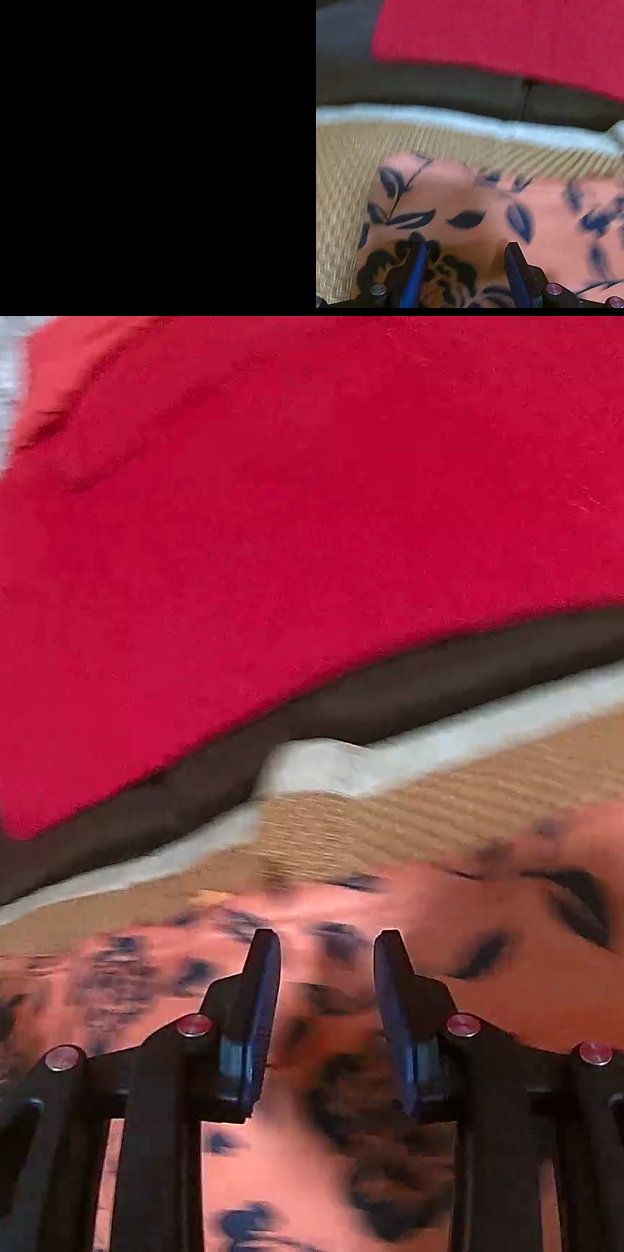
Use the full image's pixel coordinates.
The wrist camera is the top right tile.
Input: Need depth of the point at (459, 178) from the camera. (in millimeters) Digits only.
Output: 145
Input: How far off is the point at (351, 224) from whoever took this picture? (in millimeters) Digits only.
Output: 154
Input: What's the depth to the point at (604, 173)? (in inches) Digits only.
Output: 7.8
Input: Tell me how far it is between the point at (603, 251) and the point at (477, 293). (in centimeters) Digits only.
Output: 8.6
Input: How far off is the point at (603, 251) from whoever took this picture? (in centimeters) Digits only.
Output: 11.2
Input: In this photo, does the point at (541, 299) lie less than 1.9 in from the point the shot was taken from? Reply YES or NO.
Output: NO
